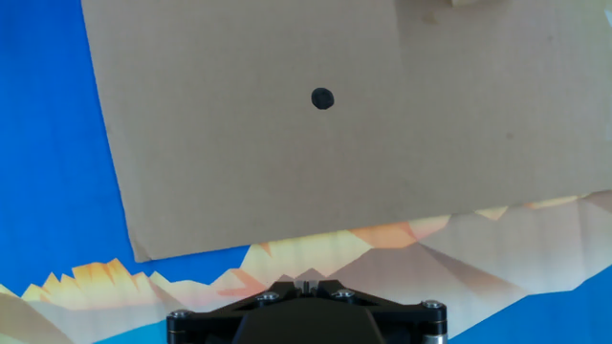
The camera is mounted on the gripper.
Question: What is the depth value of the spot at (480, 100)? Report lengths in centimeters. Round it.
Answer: Somewhere near 41 centimeters.

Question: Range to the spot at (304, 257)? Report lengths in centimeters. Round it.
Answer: The spot at (304, 257) sits about 44 centimeters away.

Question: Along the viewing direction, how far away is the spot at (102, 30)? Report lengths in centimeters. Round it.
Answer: The spot at (102, 30) sits about 45 centimeters away.

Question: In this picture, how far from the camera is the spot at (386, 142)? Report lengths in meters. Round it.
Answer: 0.42 meters, roughly.

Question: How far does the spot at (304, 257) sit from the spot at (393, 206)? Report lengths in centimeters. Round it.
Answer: 10 centimeters or so.

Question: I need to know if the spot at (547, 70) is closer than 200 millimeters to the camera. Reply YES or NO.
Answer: NO.

